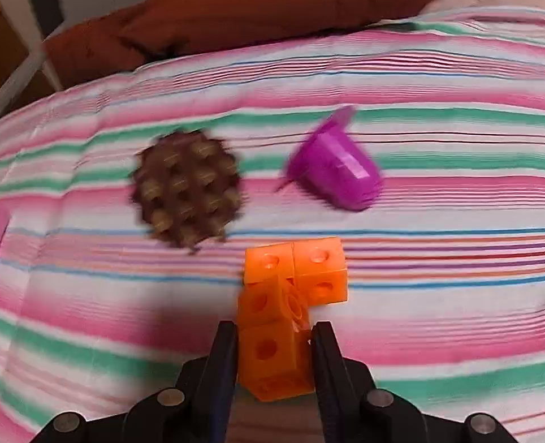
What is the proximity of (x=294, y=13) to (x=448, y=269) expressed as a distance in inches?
10.32

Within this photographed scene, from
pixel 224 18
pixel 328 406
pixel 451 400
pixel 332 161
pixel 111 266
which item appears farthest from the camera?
pixel 224 18

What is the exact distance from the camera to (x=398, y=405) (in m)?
0.070

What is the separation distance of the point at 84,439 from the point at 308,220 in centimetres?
15.9

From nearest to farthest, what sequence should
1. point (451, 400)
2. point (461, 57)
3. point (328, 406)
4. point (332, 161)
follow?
point (328, 406)
point (451, 400)
point (332, 161)
point (461, 57)

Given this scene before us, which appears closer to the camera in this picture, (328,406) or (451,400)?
(328,406)

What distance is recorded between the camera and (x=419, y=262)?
0.169m

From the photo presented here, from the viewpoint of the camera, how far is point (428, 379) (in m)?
0.134

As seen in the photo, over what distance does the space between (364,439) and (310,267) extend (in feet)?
0.234

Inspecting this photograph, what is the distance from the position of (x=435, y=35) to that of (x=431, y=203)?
0.679 ft

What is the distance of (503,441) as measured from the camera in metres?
0.053

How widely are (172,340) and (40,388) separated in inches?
4.00

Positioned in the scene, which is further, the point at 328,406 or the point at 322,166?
the point at 322,166

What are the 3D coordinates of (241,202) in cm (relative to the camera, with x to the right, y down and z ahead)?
(-1.8, -1.1, 19.6)

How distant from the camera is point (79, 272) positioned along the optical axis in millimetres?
206

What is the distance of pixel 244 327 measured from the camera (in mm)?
111

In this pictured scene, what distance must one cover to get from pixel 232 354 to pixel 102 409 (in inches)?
4.46

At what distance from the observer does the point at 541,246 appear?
0.511 ft

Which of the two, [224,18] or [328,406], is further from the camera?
[224,18]

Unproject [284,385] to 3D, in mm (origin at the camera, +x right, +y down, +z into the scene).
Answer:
(4, 53, 103)

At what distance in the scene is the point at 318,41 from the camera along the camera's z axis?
0.982ft

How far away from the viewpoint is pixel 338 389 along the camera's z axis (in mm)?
79

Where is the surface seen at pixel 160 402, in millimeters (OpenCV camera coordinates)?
(-27, 43, 72)
